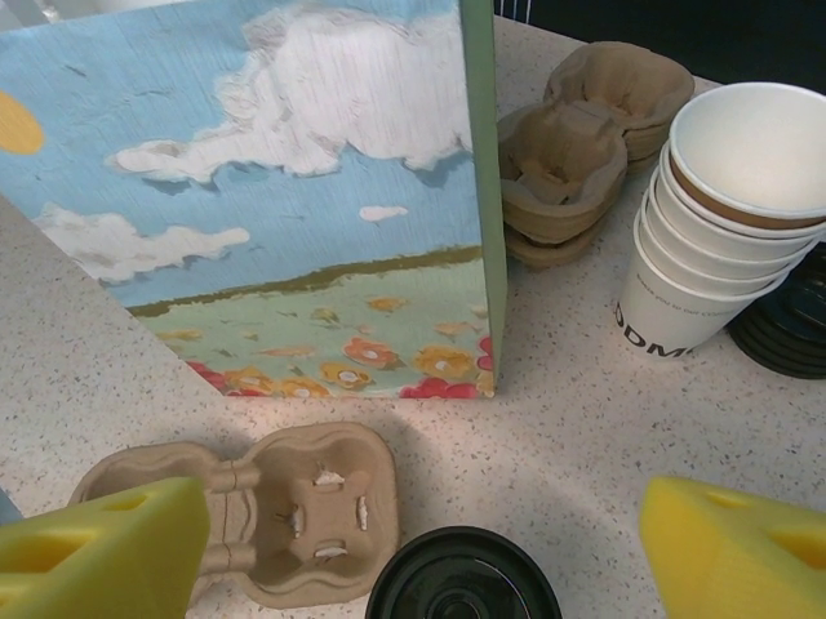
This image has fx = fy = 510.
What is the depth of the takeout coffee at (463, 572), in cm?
23.8
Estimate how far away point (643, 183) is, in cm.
46.3
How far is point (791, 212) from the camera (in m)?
0.214
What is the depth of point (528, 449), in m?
0.353
